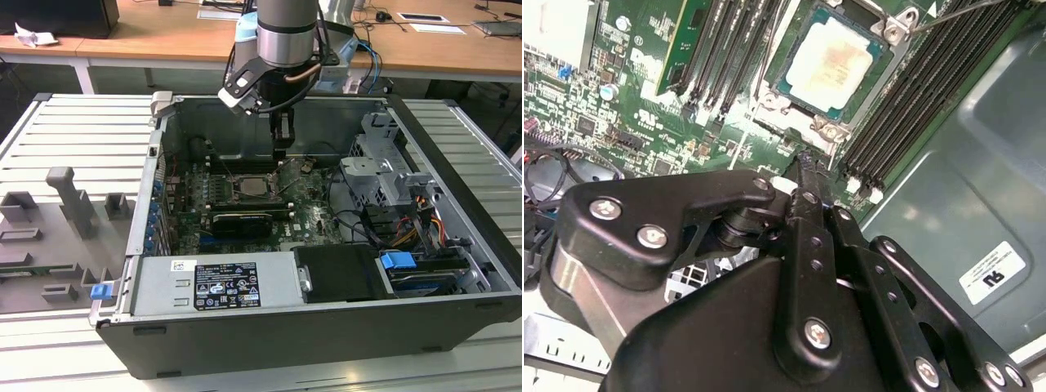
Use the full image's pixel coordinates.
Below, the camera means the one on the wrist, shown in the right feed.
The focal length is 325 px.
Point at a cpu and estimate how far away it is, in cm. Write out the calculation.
Location: (832, 60)
Edge pixels: (807, 103), (851, 29)
Span in the image = √((851 − 807)² + (103 − 29)²) = 86 px
Actual span ≈ 5.0 cm
Distance = focal length × actual span ÷ span in the image = 325 × 5.0 ÷ 86 = 18.9 cm
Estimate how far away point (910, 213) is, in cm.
22.1
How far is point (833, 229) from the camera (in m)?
0.120
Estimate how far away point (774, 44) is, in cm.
19.5
